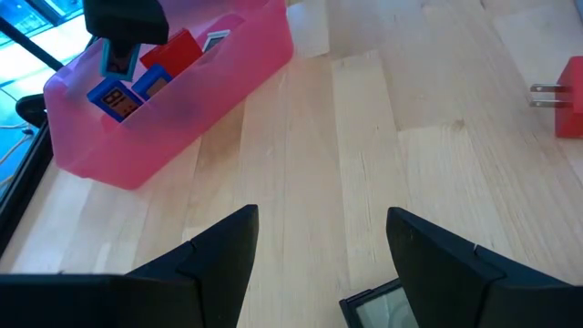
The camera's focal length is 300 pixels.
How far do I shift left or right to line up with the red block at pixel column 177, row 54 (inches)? Approximately 5.6in left.
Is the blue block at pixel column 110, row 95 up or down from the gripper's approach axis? Move the gripper up.
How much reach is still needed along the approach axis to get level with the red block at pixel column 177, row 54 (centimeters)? Still 25.1cm.
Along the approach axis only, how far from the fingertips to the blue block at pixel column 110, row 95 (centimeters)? 21.7cm.
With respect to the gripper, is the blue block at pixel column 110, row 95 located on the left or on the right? Hmm, left.
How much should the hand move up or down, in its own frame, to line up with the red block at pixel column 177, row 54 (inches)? Go 2.4in up.
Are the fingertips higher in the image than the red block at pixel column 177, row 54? No.
